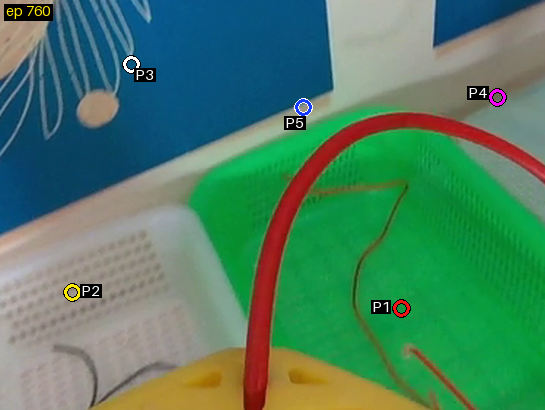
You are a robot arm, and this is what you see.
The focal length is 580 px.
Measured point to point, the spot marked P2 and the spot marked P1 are 31.7 cm apart.
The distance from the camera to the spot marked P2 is 55.5 cm.
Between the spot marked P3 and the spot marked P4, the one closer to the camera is the spot marked P3.
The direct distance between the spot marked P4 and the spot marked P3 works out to 47.4 cm.
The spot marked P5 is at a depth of 59.0 cm.
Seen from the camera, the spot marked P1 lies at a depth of 55.5 cm.
